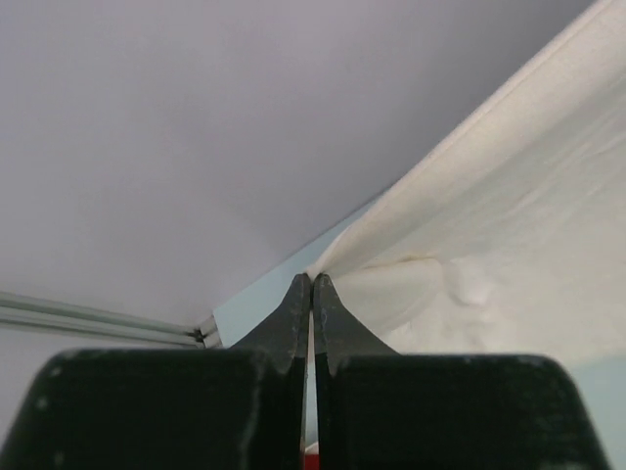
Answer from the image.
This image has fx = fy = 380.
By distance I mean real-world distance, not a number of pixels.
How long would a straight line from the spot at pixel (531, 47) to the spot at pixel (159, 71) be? 48.3 cm
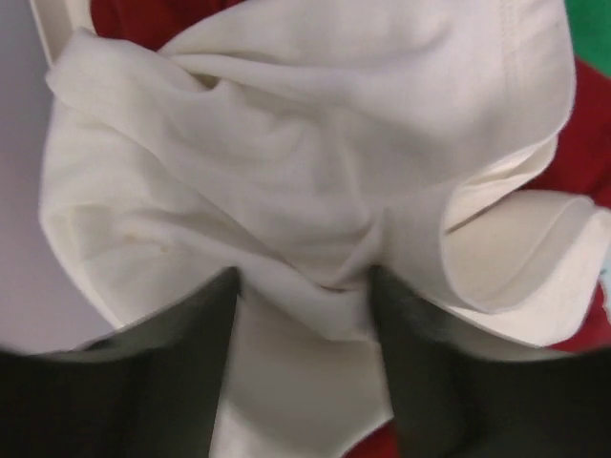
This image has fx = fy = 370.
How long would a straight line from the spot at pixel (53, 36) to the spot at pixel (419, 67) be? 19.4 cm
